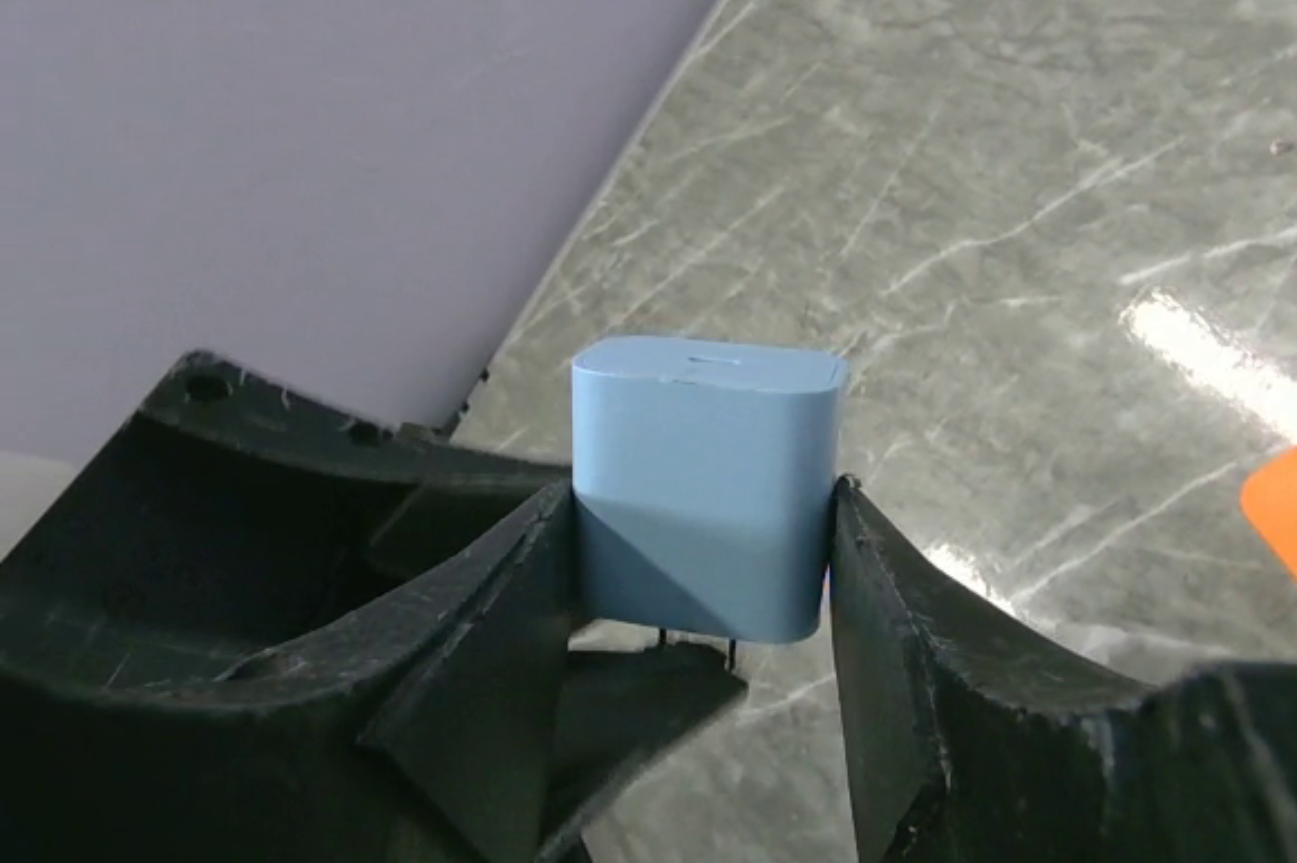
Before I do anything, I need to know how wide the light blue plug is. (Unit: mm) Say it as you would aloud.
thirty-nine millimetres
